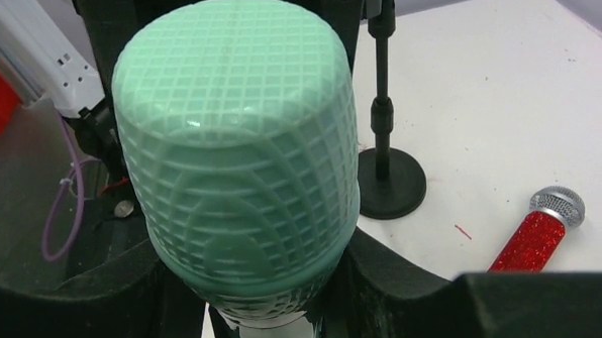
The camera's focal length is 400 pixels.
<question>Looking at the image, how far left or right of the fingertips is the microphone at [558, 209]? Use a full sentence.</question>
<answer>With respect to the gripper tips, the lateral displacement of the microphone at [558, 209] is 299 millimeters right.</answer>
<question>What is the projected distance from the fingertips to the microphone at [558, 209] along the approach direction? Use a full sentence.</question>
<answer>Ignoring sideways offset, the microphone at [558, 209] is ahead of the fingertips along the approach axis by 140 millimeters.</answer>
